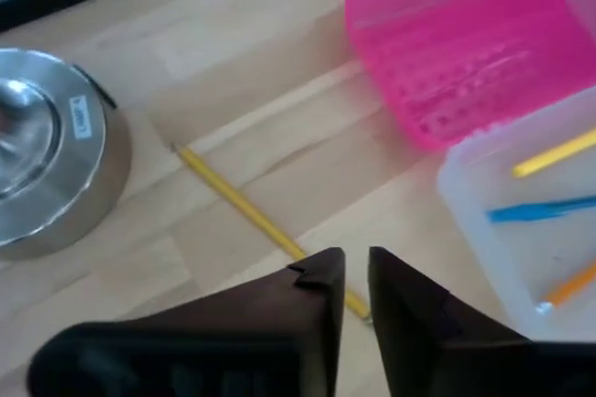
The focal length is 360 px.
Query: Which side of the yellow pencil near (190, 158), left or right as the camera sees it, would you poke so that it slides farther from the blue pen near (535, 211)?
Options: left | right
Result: right
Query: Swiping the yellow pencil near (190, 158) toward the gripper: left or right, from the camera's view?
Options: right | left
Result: right
